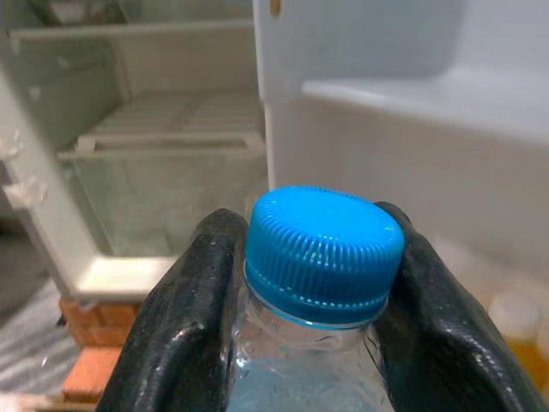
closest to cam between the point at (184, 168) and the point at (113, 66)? the point at (184, 168)
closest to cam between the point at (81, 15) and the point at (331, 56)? the point at (331, 56)
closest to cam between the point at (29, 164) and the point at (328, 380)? the point at (328, 380)
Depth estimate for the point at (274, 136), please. roughly 287 millimetres
